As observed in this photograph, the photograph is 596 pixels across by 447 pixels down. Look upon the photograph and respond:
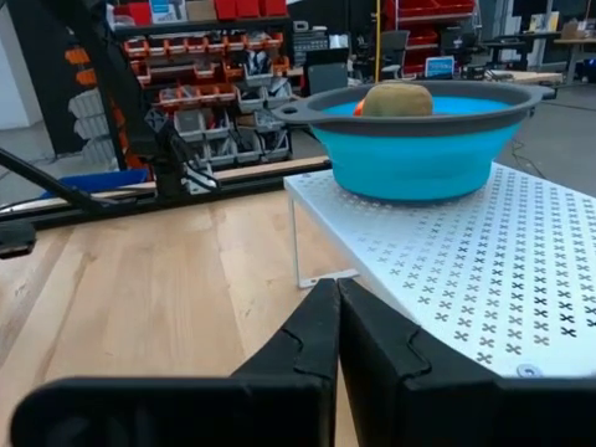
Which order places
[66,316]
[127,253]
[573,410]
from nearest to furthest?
1. [573,410]
2. [66,316]
3. [127,253]

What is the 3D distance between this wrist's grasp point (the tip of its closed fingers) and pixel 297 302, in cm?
36.0

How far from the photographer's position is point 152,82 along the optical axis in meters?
2.249

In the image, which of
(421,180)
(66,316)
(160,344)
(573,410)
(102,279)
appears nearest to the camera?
(573,410)

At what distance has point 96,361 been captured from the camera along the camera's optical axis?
392 mm

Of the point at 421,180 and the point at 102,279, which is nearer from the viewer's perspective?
the point at 421,180

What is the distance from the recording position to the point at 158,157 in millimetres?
712

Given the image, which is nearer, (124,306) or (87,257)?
(124,306)

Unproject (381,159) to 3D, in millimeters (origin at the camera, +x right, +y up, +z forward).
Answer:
(64, 49, 305)

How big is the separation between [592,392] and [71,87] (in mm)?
4331

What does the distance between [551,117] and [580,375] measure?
579.7cm

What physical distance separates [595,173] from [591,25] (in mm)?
3447

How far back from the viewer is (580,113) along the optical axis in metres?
4.981

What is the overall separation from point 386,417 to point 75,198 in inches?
29.69

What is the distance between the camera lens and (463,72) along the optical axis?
8.866ft

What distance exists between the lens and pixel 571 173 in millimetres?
3211

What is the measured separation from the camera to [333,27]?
4648 millimetres

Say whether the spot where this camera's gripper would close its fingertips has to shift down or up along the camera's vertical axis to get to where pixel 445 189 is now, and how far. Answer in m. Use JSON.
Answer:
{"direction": "up", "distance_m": 0.046}

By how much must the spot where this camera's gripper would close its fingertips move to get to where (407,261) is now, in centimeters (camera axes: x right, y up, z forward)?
(6.3, -0.6, 15.5)

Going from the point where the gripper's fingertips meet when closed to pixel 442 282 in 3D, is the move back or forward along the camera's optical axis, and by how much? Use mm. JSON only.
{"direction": "forward", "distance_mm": 131}

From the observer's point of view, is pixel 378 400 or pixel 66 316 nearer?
pixel 378 400

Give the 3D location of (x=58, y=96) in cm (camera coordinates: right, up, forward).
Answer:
(-219.2, 116.8, 362.9)

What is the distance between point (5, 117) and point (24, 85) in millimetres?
447

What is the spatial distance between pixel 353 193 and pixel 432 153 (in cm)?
10.0

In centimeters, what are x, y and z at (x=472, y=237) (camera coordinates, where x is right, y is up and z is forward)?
(12.4, -1.0, 28.6)

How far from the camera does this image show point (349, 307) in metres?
0.085

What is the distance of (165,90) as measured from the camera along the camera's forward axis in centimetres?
224.5
